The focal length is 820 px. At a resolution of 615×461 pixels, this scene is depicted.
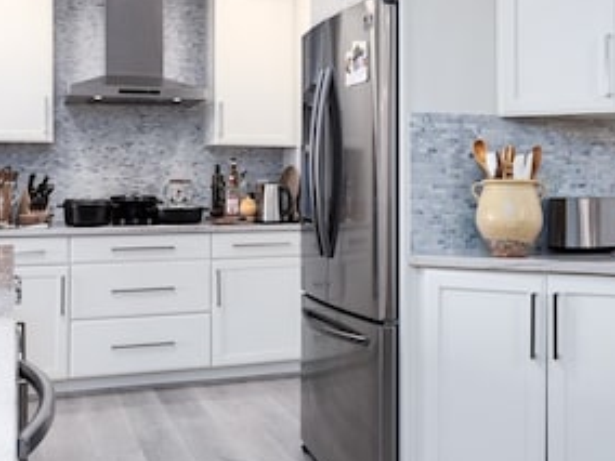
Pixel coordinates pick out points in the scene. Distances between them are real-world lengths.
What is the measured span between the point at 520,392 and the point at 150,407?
7.49 feet

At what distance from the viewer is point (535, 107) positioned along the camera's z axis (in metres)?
2.83

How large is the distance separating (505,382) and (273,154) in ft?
10.2

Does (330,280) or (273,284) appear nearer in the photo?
(330,280)

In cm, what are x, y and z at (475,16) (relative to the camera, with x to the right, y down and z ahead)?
(60, -77, 286)

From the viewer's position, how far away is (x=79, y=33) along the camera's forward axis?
509 centimetres

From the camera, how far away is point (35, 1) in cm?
466

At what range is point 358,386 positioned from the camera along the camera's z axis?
293 centimetres

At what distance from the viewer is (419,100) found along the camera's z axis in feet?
9.20

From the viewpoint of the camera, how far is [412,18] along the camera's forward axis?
2.76m

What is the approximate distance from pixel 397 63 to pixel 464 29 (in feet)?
0.99

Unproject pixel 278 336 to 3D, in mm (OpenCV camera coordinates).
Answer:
(-162, 609, 4857)

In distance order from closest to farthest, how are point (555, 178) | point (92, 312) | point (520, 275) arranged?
1. point (520, 275)
2. point (555, 178)
3. point (92, 312)

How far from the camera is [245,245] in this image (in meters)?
4.78

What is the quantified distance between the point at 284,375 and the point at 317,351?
1.69 m

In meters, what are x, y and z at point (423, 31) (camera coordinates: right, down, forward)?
(0.40, -0.69, 2.78)

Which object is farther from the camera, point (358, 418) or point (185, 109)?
point (185, 109)

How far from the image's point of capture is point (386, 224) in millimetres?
2770

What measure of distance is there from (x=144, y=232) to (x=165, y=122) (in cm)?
94

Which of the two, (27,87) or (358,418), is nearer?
(358,418)

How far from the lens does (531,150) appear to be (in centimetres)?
288

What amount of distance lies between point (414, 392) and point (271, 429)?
1275 millimetres

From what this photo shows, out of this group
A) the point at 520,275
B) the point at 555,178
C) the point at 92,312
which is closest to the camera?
the point at 520,275
